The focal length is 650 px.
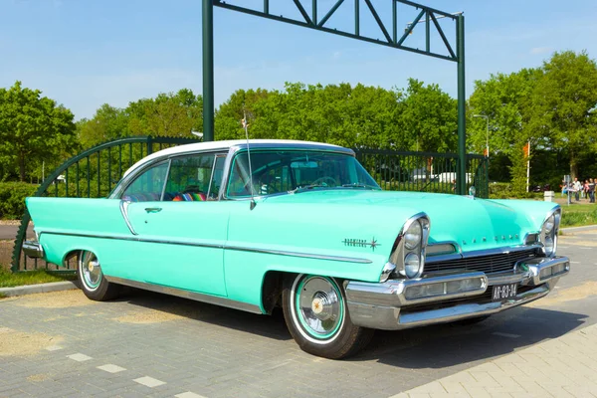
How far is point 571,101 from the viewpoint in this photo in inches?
2370

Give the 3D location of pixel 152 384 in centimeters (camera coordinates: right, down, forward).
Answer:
(-99, 126, 439)

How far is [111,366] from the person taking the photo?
482cm

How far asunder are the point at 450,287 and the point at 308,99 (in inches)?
1941

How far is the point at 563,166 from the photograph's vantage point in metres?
67.6

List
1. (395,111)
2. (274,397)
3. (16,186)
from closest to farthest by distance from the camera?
(274,397) < (16,186) < (395,111)

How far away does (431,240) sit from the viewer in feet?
15.1

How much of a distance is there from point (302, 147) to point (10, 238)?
1170 cm

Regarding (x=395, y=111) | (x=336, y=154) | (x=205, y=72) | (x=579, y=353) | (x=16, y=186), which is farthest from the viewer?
(x=395, y=111)

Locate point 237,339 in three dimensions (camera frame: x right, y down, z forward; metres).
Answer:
(-0.54, 1.23, 5.66)

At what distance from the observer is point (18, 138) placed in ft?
143

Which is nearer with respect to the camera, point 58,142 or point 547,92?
point 58,142

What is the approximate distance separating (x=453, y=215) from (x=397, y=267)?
31.6 inches

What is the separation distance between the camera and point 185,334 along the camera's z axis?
586cm

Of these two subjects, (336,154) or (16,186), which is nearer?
(336,154)

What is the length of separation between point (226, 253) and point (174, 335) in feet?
3.29

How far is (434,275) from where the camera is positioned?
4559mm

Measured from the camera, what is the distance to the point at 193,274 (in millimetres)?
5770

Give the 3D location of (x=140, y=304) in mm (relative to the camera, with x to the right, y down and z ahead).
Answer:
(-1770, 1189, 7242)

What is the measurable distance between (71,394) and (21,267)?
604 cm

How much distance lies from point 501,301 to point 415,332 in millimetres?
1128

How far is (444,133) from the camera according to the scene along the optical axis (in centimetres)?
5653

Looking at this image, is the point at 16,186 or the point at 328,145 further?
the point at 16,186
